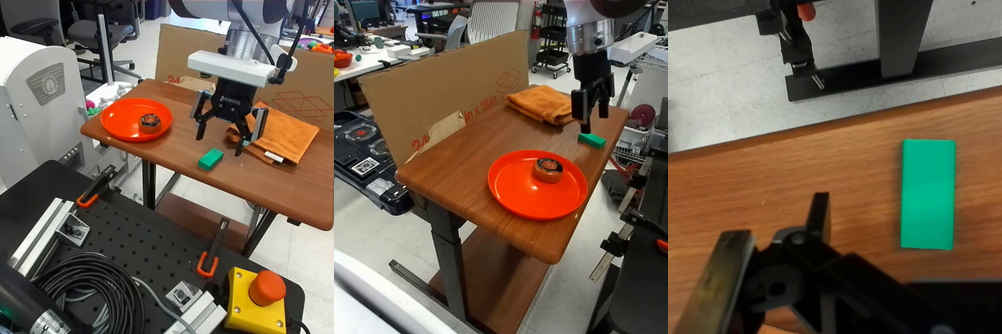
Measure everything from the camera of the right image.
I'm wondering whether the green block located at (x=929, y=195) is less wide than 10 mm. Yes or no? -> No
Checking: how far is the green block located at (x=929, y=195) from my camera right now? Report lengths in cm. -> 20.2 cm
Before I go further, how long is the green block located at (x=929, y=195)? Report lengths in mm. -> 65 mm
